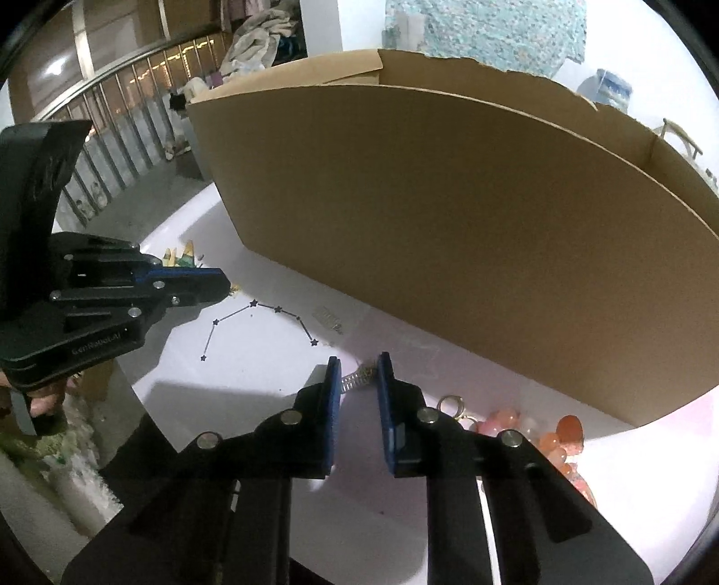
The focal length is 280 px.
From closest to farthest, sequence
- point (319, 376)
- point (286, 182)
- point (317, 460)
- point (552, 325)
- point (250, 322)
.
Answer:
1. point (317, 460)
2. point (552, 325)
3. point (286, 182)
4. point (319, 376)
5. point (250, 322)

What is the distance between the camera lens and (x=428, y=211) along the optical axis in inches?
3.12

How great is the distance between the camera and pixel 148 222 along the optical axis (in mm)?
1122

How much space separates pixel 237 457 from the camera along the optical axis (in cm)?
6.2

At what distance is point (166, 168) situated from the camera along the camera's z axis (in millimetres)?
1543

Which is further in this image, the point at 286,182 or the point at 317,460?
the point at 286,182

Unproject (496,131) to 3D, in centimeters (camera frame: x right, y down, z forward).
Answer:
(3.1, -3.7, 4.8)

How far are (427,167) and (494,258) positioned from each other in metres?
0.035

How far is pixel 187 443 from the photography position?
0.362 feet

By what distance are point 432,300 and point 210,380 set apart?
122 mm

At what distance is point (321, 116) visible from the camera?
71 millimetres

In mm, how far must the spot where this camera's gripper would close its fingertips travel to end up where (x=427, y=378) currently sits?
33

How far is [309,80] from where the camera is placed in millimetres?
160

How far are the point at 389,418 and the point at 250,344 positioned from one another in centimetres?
9.6

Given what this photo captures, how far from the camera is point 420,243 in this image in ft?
0.303

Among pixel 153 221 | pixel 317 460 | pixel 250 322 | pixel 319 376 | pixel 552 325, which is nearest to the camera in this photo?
pixel 317 460

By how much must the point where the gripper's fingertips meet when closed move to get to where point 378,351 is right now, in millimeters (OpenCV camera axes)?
(10, -9, 6)

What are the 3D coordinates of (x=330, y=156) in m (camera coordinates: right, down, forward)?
(-0.009, -0.046, 0.083)

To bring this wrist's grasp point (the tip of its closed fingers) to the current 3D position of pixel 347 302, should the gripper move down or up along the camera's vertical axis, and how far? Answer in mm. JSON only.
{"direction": "up", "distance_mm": 33}

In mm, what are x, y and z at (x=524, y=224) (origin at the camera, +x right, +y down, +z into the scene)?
(45, -19, 62)

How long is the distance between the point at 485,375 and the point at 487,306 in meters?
0.045

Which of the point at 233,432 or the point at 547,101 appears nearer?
the point at 233,432

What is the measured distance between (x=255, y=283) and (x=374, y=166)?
4.72 inches

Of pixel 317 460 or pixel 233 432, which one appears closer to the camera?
pixel 317 460

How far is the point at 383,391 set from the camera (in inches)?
3.66

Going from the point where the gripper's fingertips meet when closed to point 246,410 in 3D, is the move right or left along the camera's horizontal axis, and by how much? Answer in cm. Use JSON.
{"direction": "left", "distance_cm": 5.6}

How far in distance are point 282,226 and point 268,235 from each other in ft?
0.075
